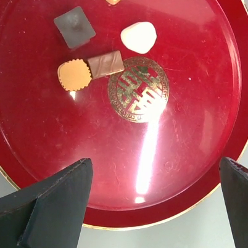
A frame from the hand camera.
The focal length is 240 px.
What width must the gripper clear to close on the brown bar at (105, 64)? 1.9 cm.
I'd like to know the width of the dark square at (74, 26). 2.7 cm.
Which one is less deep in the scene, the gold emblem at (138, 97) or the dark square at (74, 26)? The dark square.
